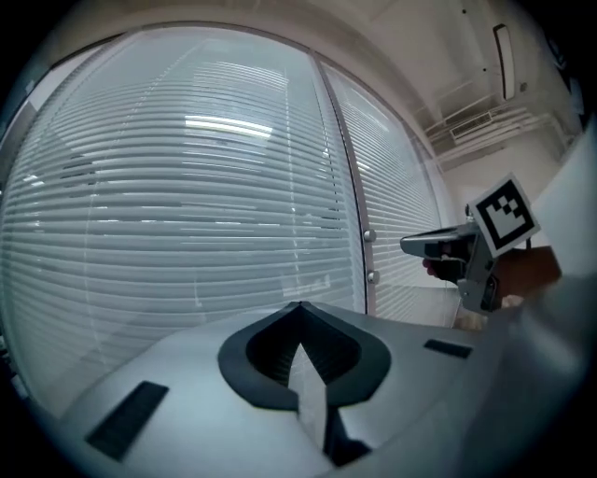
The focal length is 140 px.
less depth (point [377, 261] vs the blinds seen at [186, 205]): The blinds seen at [186, 205].
depth reading for point [201, 154]: 190 mm.
point [397, 153] vs point [205, 304] depth delta: 451 mm.
more distant: point [254, 289] or point [291, 259]: Point [291, 259].
point [261, 166] camera distance: 243 mm.
distance between the blinds seen at [186, 205] and point [201, 154]: 95 mm.
